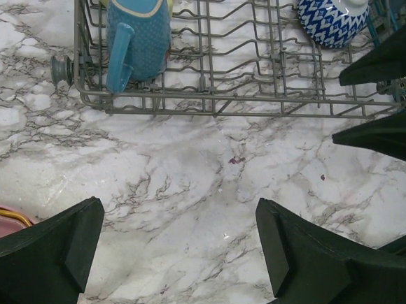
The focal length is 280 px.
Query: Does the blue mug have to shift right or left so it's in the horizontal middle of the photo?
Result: Right.
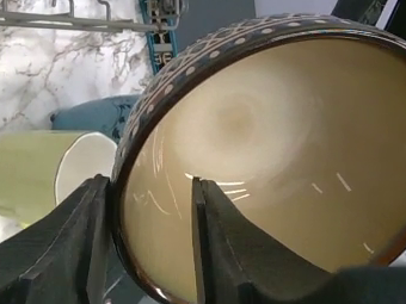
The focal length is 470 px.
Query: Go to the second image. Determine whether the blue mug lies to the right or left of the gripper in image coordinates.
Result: Left.
